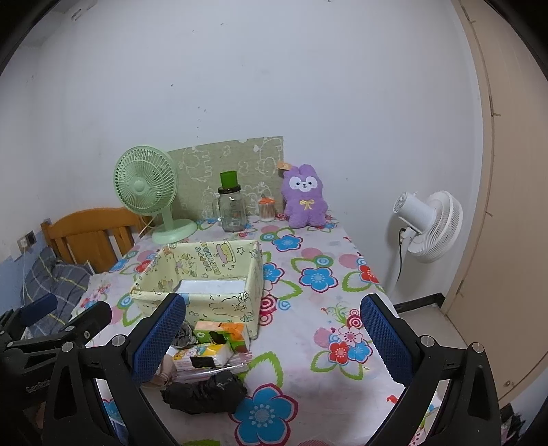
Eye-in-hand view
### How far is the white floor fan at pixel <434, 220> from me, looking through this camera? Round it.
about 59 centimetres

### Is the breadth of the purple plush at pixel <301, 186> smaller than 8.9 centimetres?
no

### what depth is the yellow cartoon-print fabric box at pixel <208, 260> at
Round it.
about 41 centimetres

